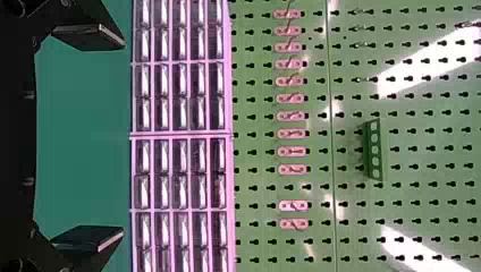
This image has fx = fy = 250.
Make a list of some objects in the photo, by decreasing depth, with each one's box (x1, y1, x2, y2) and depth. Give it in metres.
- pink plastic clip: [273, 9, 302, 19], 0.706 m
- pink plastic clip: [275, 26, 302, 36], 0.703 m
- pink plastic clip: [275, 42, 302, 53], 0.700 m
- pink plastic clip: [276, 59, 303, 69], 0.698 m
- pink plastic clip: [276, 76, 304, 86], 0.695 m
- pink plastic clip: [276, 93, 305, 104], 0.685 m
- pink plastic clip: [277, 111, 306, 121], 0.685 m
- pink plastic clip: [278, 128, 309, 139], 0.681 m
- pink plastic clip: [278, 146, 307, 158], 0.676 m
- pink plastic clip: [279, 164, 310, 176], 0.676 m
- pink plastic clip: [279, 201, 309, 212], 0.671 m
- pink plastic clip: [280, 219, 309, 230], 0.669 m
- green pegboard: [230, 0, 481, 272], 0.650 m
- green terminal block: [365, 119, 383, 181], 0.641 m

